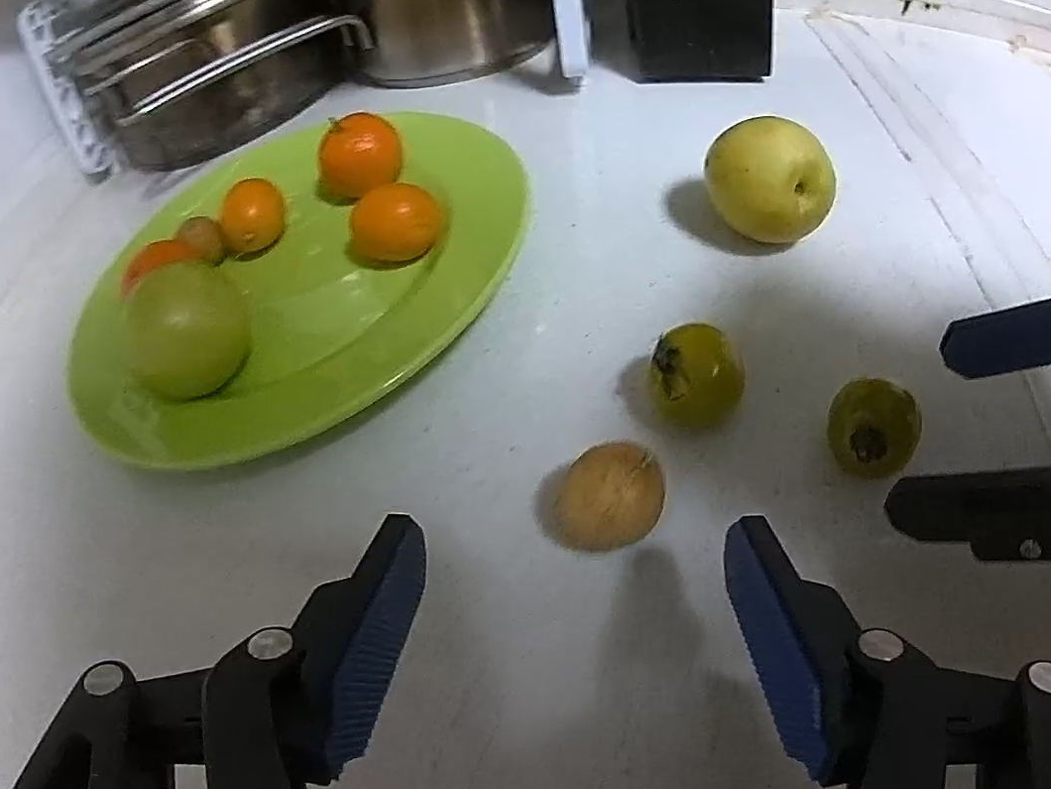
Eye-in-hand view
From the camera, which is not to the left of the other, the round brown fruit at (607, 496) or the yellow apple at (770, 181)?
the yellow apple

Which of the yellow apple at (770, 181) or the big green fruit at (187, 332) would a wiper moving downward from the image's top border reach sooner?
the yellow apple

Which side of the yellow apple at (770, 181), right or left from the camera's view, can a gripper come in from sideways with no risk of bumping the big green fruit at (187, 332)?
right

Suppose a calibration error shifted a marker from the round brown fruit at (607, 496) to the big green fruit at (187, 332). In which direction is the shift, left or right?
left

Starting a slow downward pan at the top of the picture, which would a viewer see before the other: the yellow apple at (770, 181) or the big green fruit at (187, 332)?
the yellow apple

